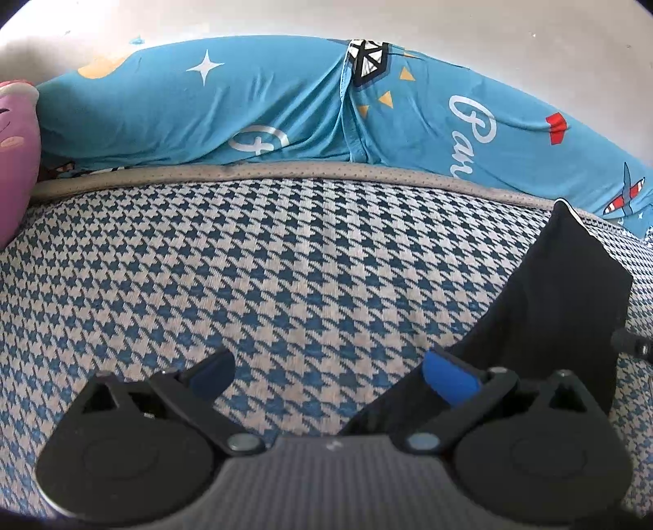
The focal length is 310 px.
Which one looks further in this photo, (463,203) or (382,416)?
(463,203)

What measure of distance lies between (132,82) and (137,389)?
0.413 meters

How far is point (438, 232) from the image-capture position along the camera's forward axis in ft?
1.035

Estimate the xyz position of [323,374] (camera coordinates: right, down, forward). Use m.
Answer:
(-0.007, 0.066, 0.208)

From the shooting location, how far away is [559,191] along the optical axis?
1.358ft

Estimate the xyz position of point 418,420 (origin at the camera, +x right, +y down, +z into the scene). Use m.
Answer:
(0.057, 0.093, 0.184)

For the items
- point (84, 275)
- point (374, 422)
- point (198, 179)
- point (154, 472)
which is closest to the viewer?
point (154, 472)

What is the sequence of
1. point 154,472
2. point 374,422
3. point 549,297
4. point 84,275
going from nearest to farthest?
1. point 154,472
2. point 374,422
3. point 84,275
4. point 549,297

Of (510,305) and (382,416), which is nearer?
(382,416)

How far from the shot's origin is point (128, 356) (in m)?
0.191

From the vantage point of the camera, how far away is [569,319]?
9.95 inches

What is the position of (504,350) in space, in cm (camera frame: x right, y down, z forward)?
(14.8, 6.0, 23.0)

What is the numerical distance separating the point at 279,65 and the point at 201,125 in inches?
4.85

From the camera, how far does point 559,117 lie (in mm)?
351

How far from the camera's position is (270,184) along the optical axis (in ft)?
1.118

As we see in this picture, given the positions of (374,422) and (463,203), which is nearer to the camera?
(374,422)

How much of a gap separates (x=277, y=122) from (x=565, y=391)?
380 mm

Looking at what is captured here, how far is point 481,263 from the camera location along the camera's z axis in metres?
0.297

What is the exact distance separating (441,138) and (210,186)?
30.4cm

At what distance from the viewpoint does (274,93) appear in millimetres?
314

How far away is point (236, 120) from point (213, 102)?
0.041 meters

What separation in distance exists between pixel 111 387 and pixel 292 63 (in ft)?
1.236

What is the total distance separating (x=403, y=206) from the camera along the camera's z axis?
33.7 cm
